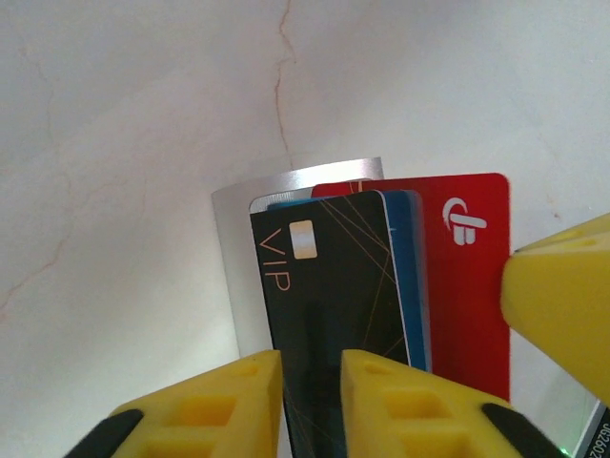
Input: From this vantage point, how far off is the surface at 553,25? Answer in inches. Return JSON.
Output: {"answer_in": 9.5}
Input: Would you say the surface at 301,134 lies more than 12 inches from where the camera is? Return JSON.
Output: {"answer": false}
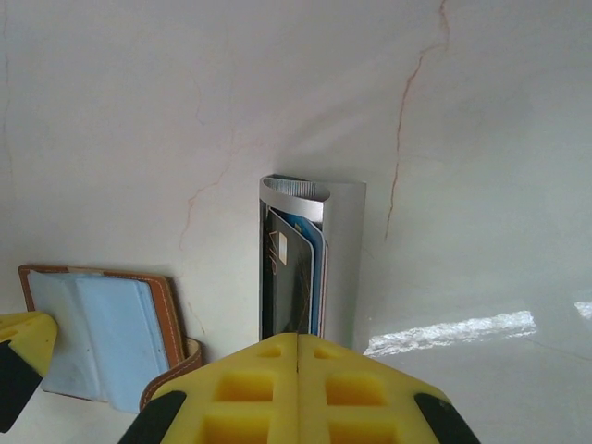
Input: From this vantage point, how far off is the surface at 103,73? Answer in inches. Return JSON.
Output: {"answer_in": 7.9}
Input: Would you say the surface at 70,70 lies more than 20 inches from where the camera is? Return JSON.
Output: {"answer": false}
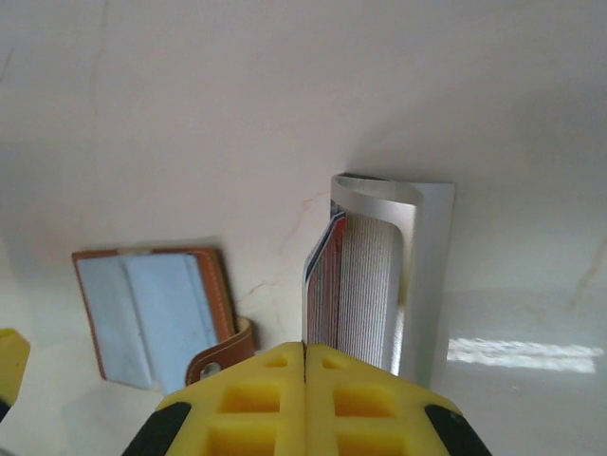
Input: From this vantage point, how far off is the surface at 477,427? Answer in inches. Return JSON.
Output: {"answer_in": 5.7}
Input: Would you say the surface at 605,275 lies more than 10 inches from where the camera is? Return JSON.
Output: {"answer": false}
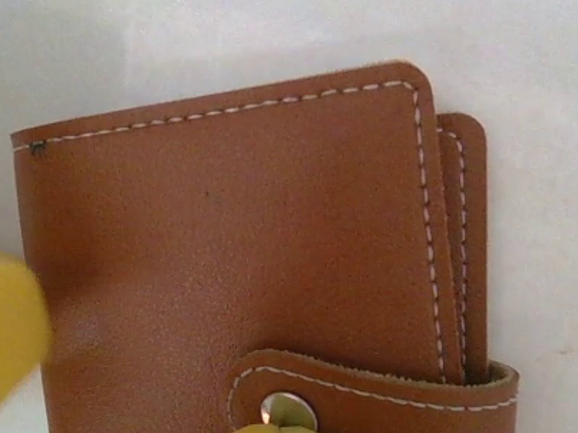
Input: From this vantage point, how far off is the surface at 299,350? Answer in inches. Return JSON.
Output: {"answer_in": 3.6}
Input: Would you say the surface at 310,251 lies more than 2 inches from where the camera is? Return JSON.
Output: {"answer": true}
